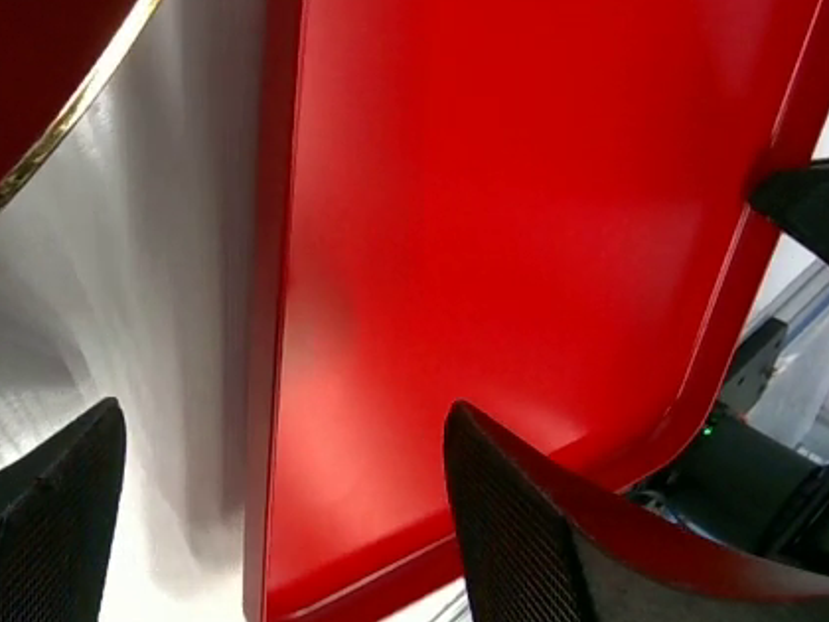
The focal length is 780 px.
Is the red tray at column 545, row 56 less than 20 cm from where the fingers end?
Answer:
yes
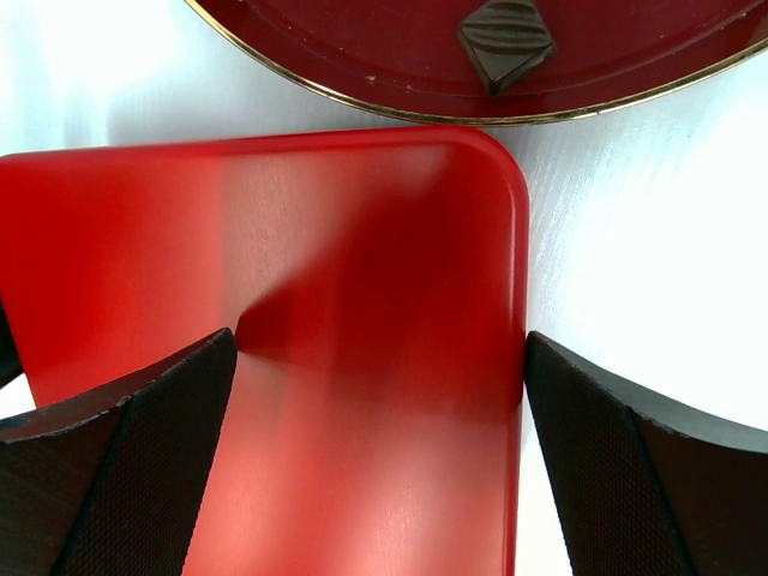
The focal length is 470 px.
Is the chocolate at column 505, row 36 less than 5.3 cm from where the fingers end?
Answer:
no
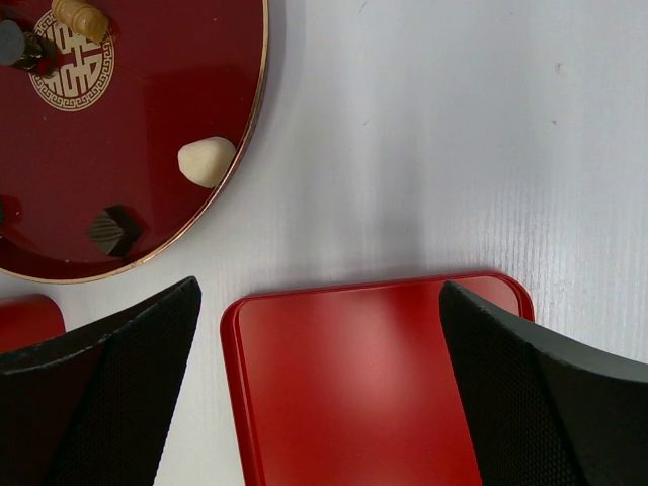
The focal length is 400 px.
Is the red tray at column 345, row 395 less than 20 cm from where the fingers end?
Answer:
yes
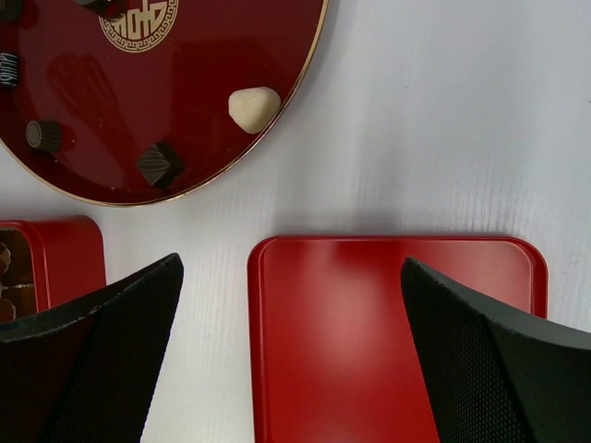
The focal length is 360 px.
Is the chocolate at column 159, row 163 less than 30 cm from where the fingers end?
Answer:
yes
